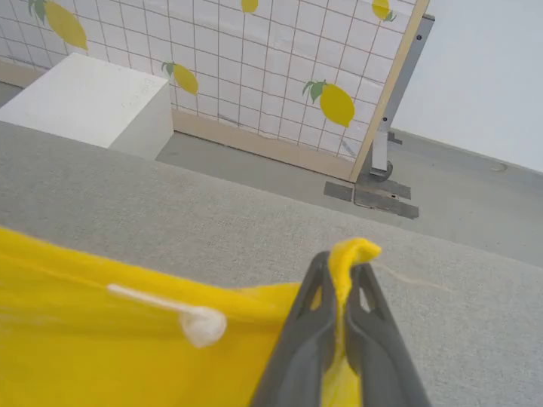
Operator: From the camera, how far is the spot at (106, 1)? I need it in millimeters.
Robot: Roughly 796 millimeters.
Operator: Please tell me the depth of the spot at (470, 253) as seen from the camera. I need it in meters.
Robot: Roughly 0.384 meters.
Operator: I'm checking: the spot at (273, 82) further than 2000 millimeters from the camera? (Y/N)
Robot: N.
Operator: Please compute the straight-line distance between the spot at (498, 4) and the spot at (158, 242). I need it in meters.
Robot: Roughly 0.834 meters.
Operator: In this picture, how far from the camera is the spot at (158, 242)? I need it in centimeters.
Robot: Roughly 33.2 centimeters.
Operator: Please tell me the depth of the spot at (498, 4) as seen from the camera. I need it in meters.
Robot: Roughly 0.739 meters.
